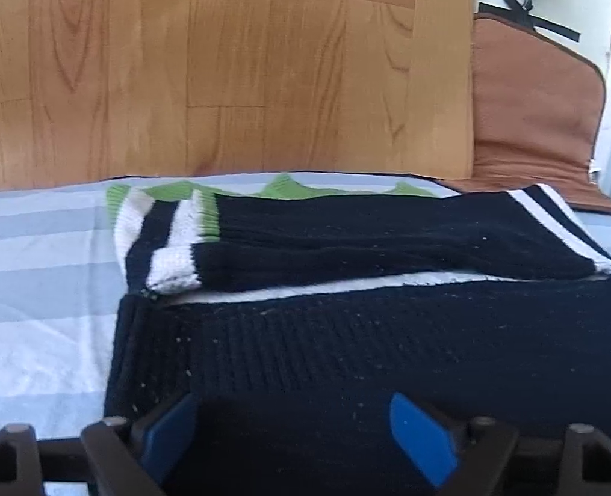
Q1. is the camera less than 12 cm away from the small navy knit sweater at <410, 351>
(Y/N)
Answer 'none' if you can't see it.
A1. N.

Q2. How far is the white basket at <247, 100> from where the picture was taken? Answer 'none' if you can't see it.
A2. none

